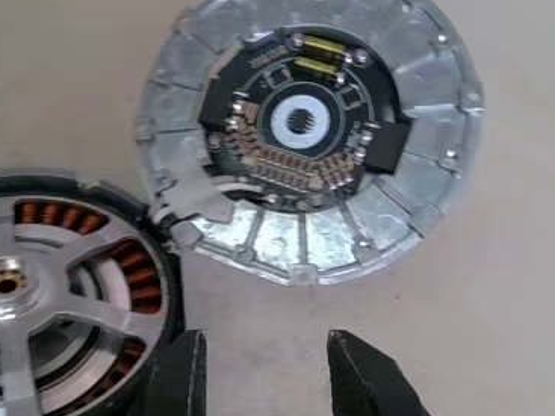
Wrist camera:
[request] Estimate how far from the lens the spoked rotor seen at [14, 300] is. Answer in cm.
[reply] 14.1 cm
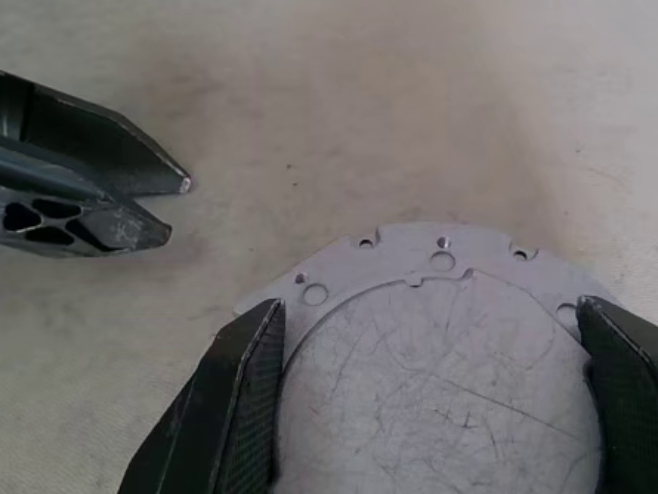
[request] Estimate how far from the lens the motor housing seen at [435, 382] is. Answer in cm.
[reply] 9.6 cm
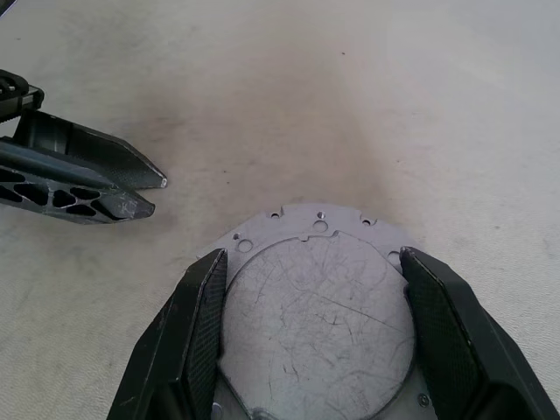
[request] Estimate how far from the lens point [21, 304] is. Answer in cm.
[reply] 13.7 cm
